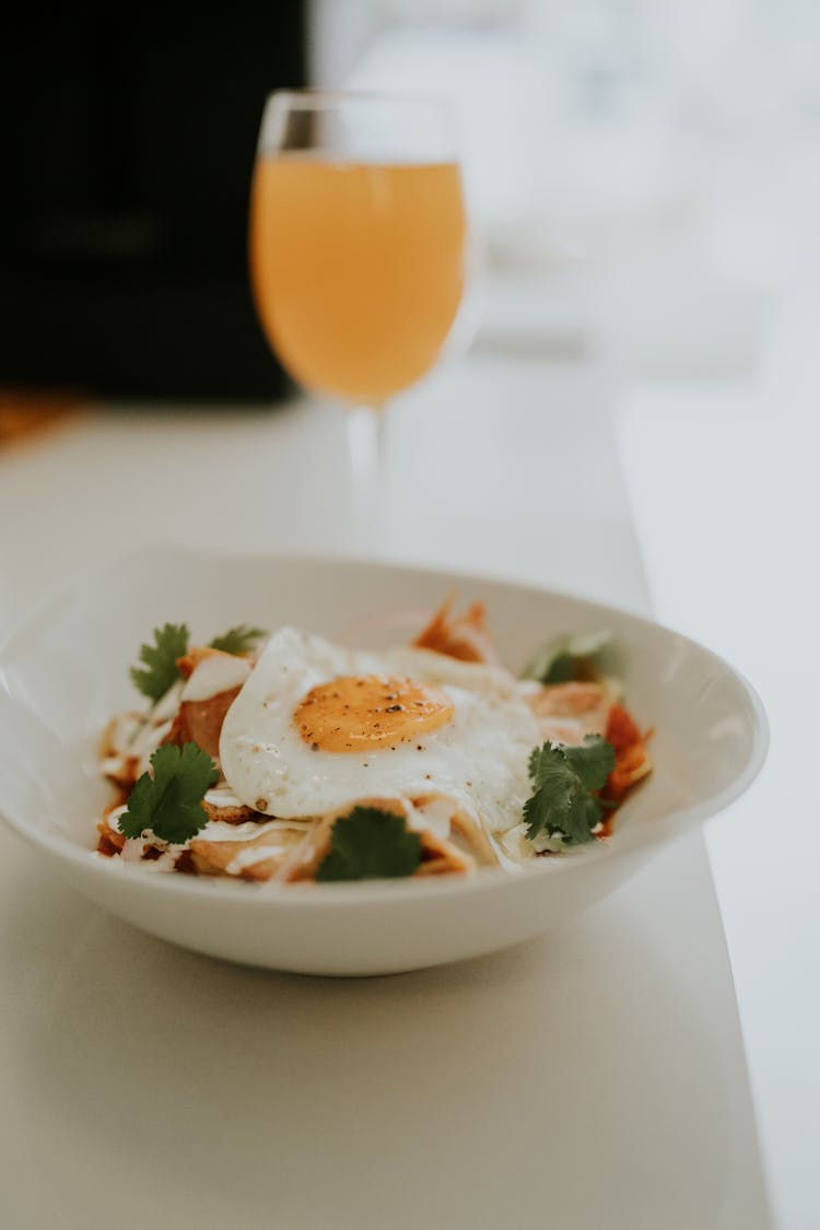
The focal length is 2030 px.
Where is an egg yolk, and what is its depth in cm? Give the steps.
Position in the image: (371, 712)
Edge pixels: (294, 719), (453, 705)
Apparent size = sqrt((453 - 294)**2 + (719 - 705)**2) = 160 px
Real size ~ 4.1 cm
Distance = focal length * real size / apparent size = 2030 * 4.1 / 160 = 52.0 cm
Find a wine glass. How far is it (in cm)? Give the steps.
Position in the image: (356, 254)
Edge pixels: (353, 95), (367, 549)
Apparent size = sqrt((367 - 353)**2 + (549 - 95)**2) = 454 px
Real size ~ 18.0 cm
Distance = focal length * real size / apparent size = 2030 * 18.0 / 454 = 80.5 cm
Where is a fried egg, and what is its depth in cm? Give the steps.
Position in the image: (376, 730)
Edge pixels: (224, 721), (536, 740)
Apparent size = sqrt((536 - 224)**2 + (740 - 721)**2) = 313 px
Real size ~ 8.0 cm
Distance = focal length * real size / apparent size = 2030 * 8.0 / 313 = 51.9 cm
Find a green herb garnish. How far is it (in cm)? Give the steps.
Position in the image: (569, 788)
Edge pixels: (549, 835), (589, 735)
Apparent size = sqrt((589 - 549)**2 + (835 - 735)**2) = 108 px
Real size ~ 2.7 cm
Distance = focal length * real size / apparent size = 2030 * 2.7 / 108 = 50.8 cm
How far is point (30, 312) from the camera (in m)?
1.11
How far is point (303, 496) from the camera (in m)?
0.95
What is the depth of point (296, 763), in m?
0.50
